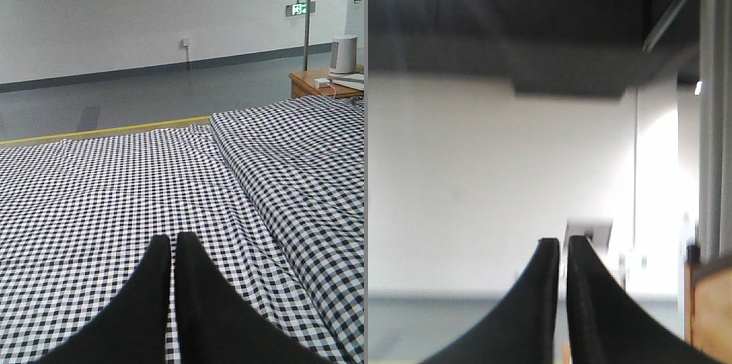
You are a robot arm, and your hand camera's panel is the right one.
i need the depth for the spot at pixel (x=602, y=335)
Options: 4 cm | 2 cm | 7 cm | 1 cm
7 cm
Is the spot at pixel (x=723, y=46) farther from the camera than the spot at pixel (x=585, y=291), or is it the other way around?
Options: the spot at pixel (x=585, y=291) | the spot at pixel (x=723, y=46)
the spot at pixel (x=723, y=46)
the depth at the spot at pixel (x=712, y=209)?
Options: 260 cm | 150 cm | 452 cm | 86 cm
150 cm
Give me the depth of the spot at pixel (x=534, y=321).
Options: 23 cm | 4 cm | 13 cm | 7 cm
7 cm
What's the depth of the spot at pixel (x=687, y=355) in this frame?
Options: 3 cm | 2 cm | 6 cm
6 cm
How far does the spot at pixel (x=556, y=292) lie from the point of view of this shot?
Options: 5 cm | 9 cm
9 cm
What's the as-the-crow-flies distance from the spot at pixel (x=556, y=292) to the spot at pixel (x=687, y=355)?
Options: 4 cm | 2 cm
4 cm
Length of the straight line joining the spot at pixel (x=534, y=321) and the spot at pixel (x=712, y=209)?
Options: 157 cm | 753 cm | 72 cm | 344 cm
157 cm
